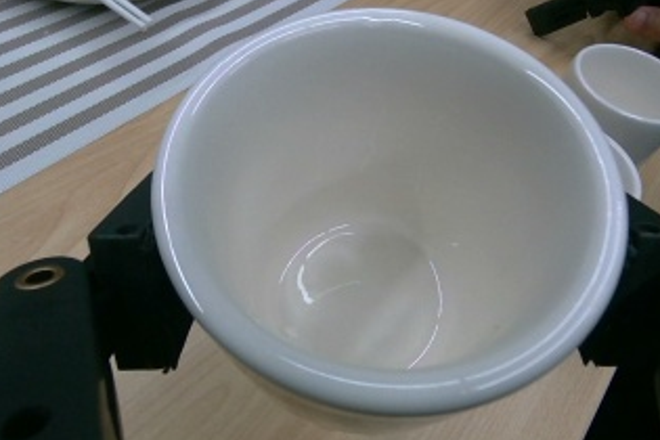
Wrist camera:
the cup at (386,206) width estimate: 7.9cm.
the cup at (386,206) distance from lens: 13.0cm.
